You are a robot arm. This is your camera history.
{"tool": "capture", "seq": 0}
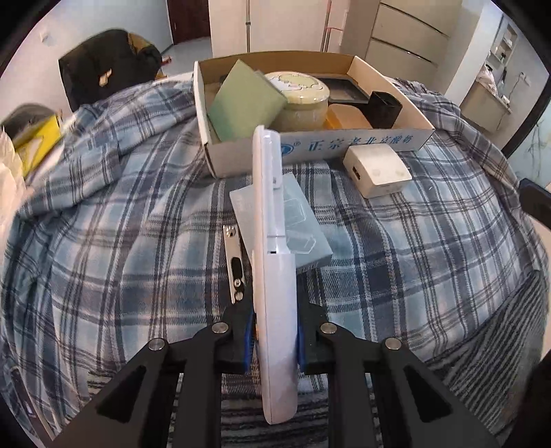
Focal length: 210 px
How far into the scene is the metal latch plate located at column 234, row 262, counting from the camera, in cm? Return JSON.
{"result_cm": 13.0}

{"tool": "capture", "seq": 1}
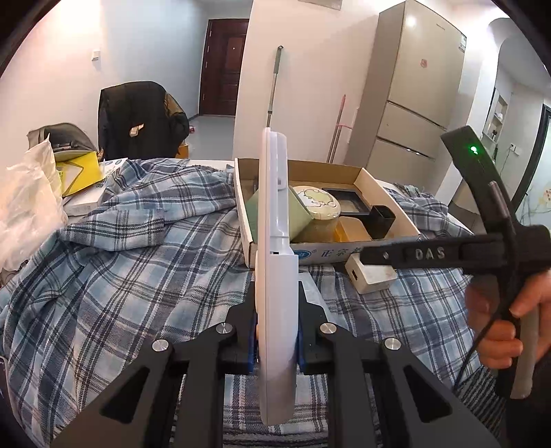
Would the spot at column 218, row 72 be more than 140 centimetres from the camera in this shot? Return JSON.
{"result": true}

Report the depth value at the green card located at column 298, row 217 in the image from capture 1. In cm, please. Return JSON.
{"result_cm": 20.0}

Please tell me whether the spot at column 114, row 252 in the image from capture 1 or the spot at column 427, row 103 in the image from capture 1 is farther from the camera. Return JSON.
{"result": "spot at column 427, row 103 in the image from capture 1"}

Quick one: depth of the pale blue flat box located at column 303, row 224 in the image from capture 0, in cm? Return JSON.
{"result_cm": 12.7}

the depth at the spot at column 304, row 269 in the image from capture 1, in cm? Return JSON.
{"result_cm": 21.4}

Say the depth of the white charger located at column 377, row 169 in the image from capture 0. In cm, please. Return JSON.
{"result_cm": 15.1}

